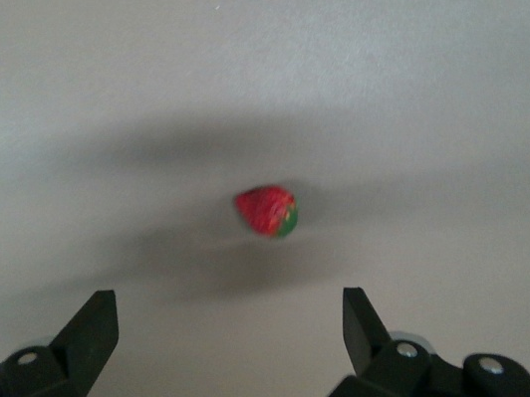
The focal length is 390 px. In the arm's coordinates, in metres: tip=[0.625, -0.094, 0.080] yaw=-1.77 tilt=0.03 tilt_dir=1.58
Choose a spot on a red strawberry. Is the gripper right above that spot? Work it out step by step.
Red strawberry: pixel (268, 208)
Spot straight below the gripper: (243, 234)
Error right in the image ~ 0.016 m
Error up in the image ~ 0.020 m
Image right, in the arm's axes = (cos(yaw), sin(yaw)) = (cos(-1.77), sin(-1.77)) = (-0.198, -0.980)
Image up, in the arm's axes = (-sin(yaw), cos(yaw)) = (0.980, -0.198)
Move = error right * image right + error up * image up = 0.016 * (-0.198, -0.980) + 0.020 * (0.980, -0.198) = (0.016, -0.020) m
Target = tip + move = (0.625, -0.094) + (0.016, -0.020) = (0.641, -0.114) m
Distance to move = sqrt(0.016**2 + (-0.020)**2) = 0.026 m
Lined up (within 0.02 m)? 0.026 >= 0.02, so no
